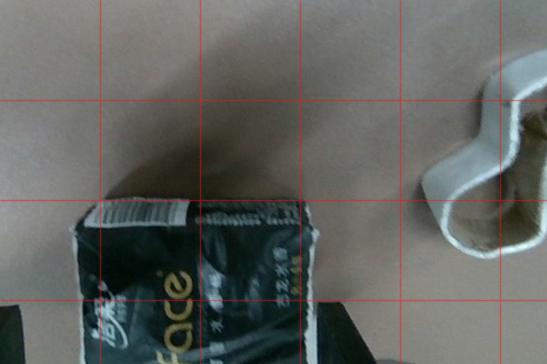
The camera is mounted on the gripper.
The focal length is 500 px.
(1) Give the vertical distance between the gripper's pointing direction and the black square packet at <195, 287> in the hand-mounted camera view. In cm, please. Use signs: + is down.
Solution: -1.5
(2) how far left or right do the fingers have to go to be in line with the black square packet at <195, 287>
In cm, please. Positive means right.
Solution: 0.8
